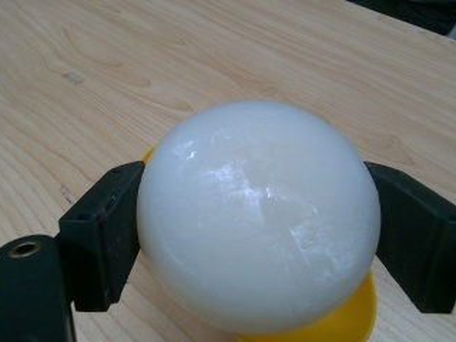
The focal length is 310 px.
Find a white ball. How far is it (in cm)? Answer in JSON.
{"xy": [258, 217], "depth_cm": 7.2}
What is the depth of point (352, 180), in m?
0.079
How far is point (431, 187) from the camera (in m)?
0.212
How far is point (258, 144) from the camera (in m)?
0.079
